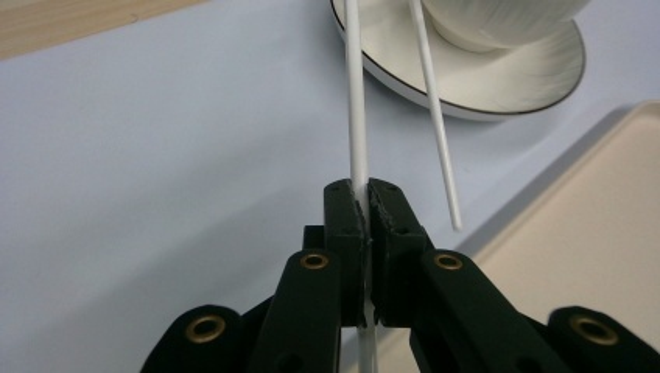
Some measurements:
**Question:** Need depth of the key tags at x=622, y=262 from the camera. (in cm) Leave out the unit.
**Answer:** not in the image

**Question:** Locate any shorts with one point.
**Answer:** shorts not found

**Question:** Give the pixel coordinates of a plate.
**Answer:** x=537, y=83

